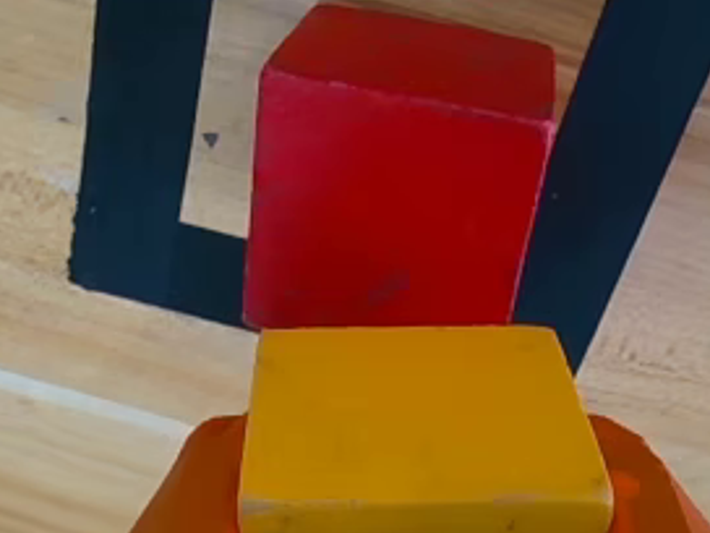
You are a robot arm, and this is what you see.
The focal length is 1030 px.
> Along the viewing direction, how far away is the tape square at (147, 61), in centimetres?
about 18.5 cm
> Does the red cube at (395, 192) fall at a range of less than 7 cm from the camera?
no
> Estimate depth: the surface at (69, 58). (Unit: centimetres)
about 18.7 cm
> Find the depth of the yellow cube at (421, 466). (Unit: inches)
about 4.5 in
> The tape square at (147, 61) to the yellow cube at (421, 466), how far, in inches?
about 4.0 in
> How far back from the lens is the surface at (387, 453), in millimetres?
about 116 mm
